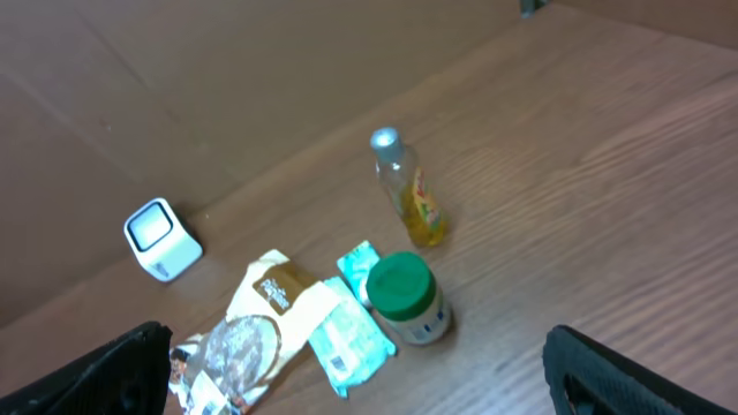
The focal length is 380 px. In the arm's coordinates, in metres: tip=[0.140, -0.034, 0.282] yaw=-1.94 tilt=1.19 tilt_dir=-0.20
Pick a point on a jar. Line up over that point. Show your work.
Jar: at (404, 289)
Where the gripper would land: below the image
Error right in the image ≈ -0.054 m
Error up in the image ≈ 0.138 m
Image right, in the arm's axes = (cos(yaw), sin(yaw)) = (cos(-1.94), sin(-1.94)) = (-0.361, -0.933)
Image up, in the arm's axes = (-sin(yaw), cos(yaw)) = (0.933, -0.361)
Move = error right × image right + error up × image up = -0.054 × (-0.361, -0.933) + 0.138 × (0.933, -0.361) = (0.148, 0.001) m
Goal = tip + move = (0.140, -0.034) + (0.148, 0.001) = (0.288, -0.033) m
Length of the move = √(0.148² + 0.001²) = 0.148 m
Already lined up (within 0.02 m)? 0.148 ≥ 0.02, so no
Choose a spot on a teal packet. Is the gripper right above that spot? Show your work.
Teal packet: at (352, 346)
Where the gripper would land: below the image
Error right in the image ≈ -0.136 m
Error up in the image ≈ 0.118 m
Image right, in the arm's axes = (cos(yaw), sin(yaw)) = (cos(-1.94), sin(-1.94)) = (-0.361, -0.933)
Image up, in the arm's axes = (-sin(yaw), cos(yaw)) = (0.933, -0.361)
Move = error right × image right + error up × image up = -0.136 × (-0.361, -0.933) + 0.118 × (0.933, -0.361) = (0.159, 0.084) m
Goal = tip + move = (0.140, -0.034) + (0.159, 0.084) = (0.299, 0.050) m
Length of the move = √(0.159² + 0.084²) = 0.180 m
Lined up (within 0.02 m)? 0.180 ≥ 0.02, so no
